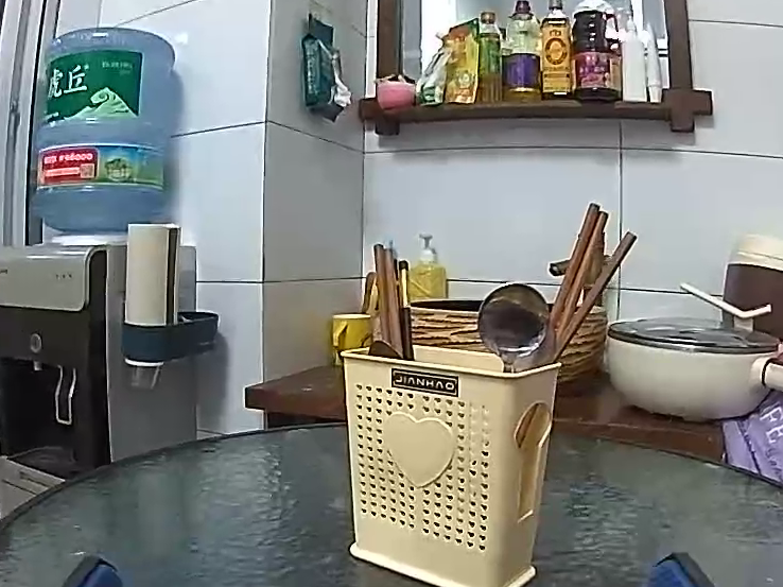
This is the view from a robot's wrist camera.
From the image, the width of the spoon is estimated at five centimetres.
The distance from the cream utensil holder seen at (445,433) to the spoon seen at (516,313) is nine centimetres.
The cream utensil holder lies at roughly forty-two centimetres from the camera.
